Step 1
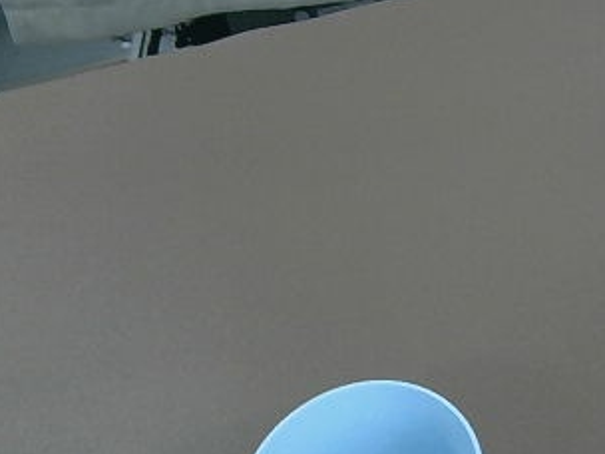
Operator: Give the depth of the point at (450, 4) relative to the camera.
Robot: 630 millimeters
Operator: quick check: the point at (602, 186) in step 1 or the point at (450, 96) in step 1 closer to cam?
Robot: the point at (602, 186) in step 1
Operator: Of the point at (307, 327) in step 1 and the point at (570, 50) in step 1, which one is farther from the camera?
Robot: the point at (570, 50) in step 1
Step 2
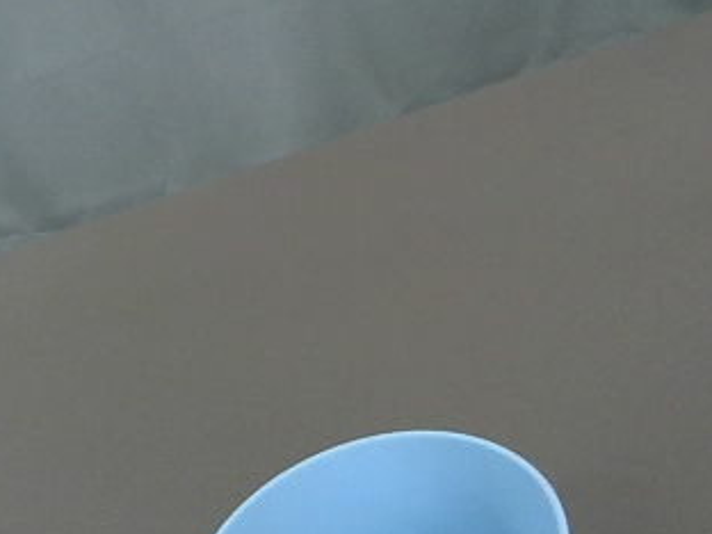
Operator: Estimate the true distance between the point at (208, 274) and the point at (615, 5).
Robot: 806 millimeters
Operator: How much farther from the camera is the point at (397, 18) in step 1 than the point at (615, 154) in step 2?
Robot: 130 millimeters
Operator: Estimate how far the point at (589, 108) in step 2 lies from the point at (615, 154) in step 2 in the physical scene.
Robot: 59 millimeters
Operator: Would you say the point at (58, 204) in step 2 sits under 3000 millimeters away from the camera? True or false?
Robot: true
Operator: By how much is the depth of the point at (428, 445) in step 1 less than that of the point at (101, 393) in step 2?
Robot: 145 millimeters
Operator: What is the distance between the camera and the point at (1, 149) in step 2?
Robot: 1180 millimeters
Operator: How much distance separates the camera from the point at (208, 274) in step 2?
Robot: 526 millimeters
